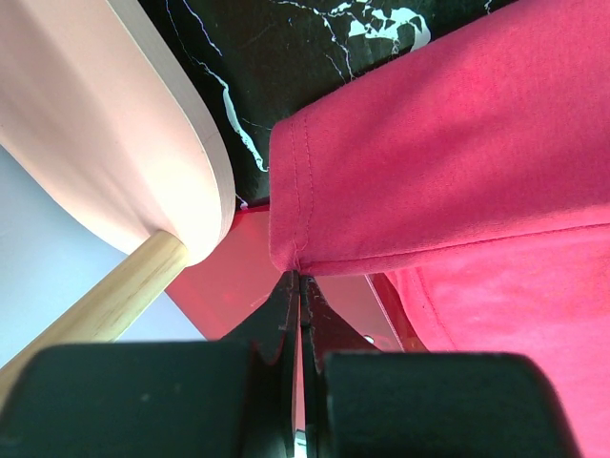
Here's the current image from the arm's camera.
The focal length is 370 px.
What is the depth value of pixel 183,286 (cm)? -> Maybe 34.2cm.
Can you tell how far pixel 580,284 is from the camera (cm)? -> I'd say 17.2cm.
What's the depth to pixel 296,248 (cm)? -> About 14.2cm.
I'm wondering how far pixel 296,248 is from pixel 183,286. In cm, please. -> Roughly 23.2cm.
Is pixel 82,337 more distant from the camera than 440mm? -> no
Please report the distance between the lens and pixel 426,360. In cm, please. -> Roughly 3.7cm from the viewpoint.
